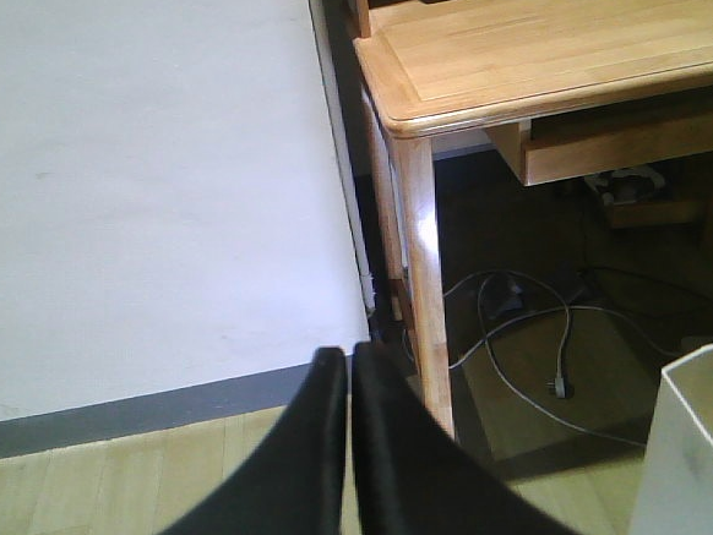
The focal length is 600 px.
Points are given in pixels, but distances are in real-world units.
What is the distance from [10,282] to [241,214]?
1.354 ft

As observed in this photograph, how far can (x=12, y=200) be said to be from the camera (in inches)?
37.06

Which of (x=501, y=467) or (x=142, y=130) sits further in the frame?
(x=501, y=467)

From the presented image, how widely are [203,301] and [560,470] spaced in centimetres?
71.3

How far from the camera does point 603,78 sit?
0.63m

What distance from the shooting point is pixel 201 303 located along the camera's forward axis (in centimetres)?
111.5

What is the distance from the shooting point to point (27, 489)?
122.7cm

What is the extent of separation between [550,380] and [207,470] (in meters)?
0.71

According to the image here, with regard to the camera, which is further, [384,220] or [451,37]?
[384,220]

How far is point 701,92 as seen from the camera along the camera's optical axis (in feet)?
2.20

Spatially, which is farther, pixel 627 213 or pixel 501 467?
pixel 627 213

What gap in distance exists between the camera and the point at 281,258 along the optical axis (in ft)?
3.54

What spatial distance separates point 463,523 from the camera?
6.5cm

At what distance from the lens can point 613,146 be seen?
2.213 feet

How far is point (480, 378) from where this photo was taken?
1.32 m

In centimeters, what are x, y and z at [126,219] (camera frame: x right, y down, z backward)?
(-37.5, -7.8, -98.7)

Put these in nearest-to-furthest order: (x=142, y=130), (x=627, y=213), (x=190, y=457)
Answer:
(x=142, y=130) → (x=190, y=457) → (x=627, y=213)

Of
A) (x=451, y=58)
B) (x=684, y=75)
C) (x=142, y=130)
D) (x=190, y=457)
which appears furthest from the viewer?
(x=190, y=457)

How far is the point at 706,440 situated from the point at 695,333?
2.771 ft

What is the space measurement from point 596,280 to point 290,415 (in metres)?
1.52

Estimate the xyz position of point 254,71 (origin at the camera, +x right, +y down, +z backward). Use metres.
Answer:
(-0.148, -0.285, -0.866)

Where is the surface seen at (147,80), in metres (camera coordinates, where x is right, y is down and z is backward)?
(-0.298, -0.268, -0.853)

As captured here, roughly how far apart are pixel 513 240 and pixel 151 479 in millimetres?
1065
